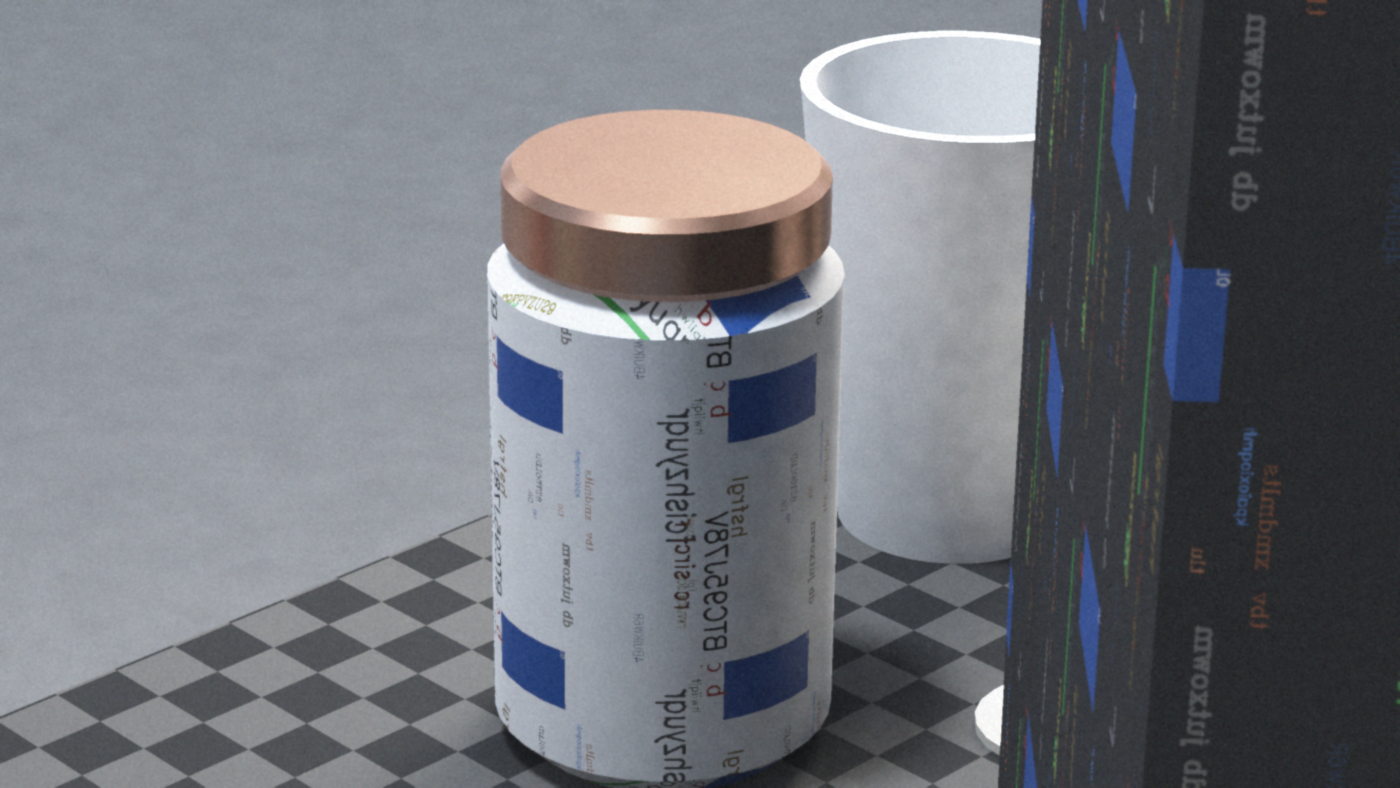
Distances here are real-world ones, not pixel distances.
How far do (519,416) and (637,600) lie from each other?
0.038 metres

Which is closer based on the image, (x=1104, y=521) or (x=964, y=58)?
(x=1104, y=521)

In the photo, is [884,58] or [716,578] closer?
[716,578]

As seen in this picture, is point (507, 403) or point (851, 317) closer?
point (507, 403)

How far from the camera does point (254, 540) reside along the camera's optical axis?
274.2cm

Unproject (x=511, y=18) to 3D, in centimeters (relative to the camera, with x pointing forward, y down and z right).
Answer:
(404.1, -46.7, -23.5)

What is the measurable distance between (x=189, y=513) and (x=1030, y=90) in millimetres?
2177

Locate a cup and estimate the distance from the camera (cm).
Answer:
(929, 281), 63.5 cm

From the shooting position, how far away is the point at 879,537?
0.671m

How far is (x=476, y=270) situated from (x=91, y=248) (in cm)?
40.1

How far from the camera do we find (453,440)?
2.925 m

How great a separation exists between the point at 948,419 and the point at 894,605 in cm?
3.9

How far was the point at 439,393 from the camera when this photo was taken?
3.018 metres

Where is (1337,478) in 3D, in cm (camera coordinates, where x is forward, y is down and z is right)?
(33.7, 0.9, 6.6)

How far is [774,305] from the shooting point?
0.549 m

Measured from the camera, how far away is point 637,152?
22.26 inches

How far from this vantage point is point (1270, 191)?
0.324m

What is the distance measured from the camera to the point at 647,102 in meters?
3.761
